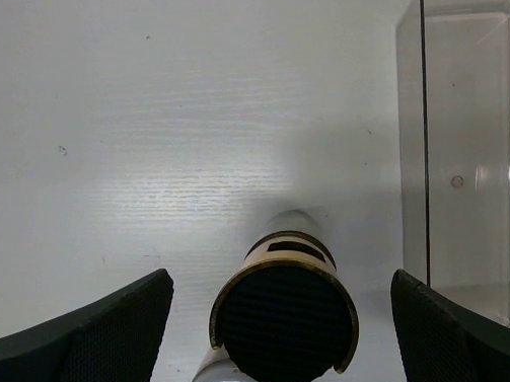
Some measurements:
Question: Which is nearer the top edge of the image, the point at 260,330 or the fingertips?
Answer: the fingertips

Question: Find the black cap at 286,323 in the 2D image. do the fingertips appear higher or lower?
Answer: higher

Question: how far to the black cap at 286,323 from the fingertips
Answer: 3.6cm

